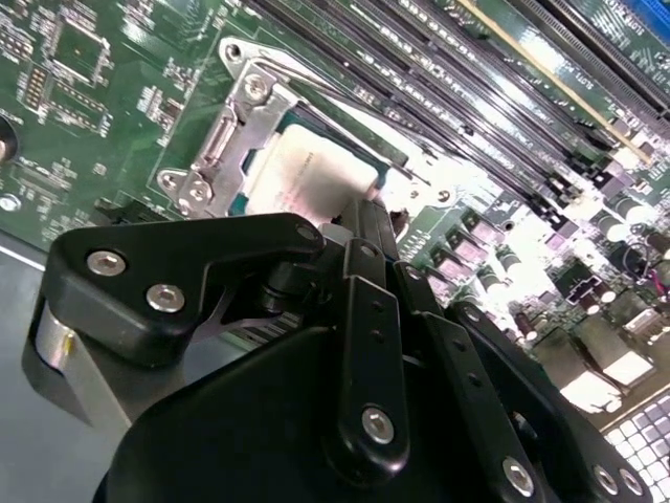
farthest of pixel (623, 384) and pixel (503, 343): pixel (623, 384)
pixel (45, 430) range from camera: 200mm
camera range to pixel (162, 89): 150mm
